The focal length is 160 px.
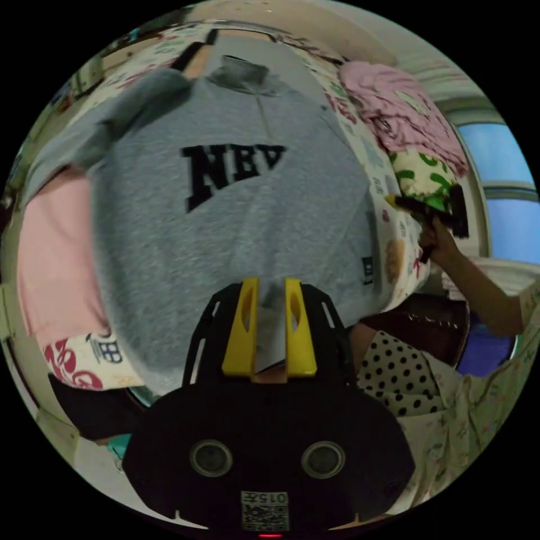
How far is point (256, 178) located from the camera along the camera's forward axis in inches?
12.47

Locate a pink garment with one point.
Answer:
(56, 252)

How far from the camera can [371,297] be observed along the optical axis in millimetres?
532

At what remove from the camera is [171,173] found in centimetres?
24.3

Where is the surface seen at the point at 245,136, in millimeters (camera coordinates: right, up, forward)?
(-65, 347, 299)

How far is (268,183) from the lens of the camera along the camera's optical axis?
0.328 meters

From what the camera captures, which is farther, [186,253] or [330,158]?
[330,158]

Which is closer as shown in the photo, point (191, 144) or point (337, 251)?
point (191, 144)

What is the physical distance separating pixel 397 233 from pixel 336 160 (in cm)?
52.6

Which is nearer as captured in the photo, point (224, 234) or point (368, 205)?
point (224, 234)

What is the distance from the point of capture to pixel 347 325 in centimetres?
47.4

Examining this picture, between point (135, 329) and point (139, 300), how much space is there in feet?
0.198

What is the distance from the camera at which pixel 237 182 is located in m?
0.301

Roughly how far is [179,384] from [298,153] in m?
0.657

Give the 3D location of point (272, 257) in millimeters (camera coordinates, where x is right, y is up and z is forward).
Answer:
(1, 40, 342)

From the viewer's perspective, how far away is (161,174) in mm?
234

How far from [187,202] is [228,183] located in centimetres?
9.5

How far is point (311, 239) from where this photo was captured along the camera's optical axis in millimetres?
386
